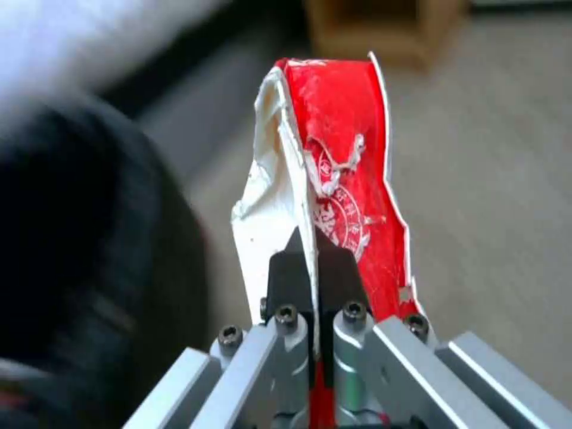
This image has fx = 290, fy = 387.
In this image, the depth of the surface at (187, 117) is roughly 32.1 inches.
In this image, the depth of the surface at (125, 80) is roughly 26.8 inches.
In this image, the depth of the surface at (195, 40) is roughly 31.1 inches.
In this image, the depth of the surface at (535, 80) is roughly 27.4 inches.
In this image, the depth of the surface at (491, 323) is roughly 16.4 inches.
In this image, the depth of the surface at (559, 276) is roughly 16.9 inches.
